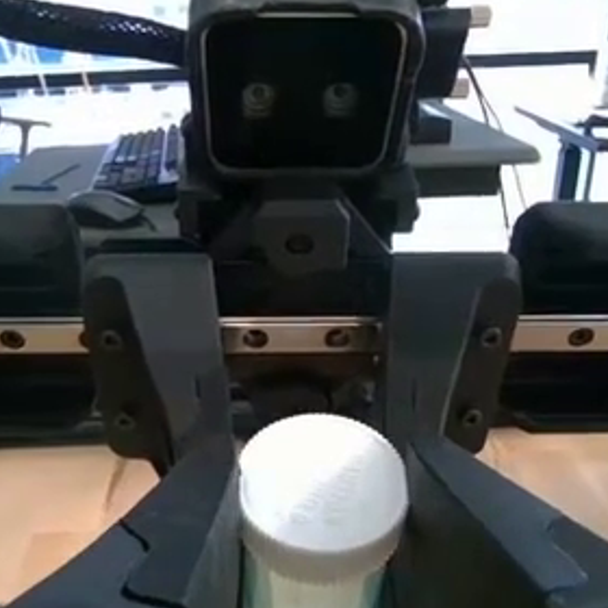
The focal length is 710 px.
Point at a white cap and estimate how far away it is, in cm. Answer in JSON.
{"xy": [324, 498], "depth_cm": 9.4}
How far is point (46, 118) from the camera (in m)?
2.961
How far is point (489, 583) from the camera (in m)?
0.069
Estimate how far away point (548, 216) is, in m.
0.167
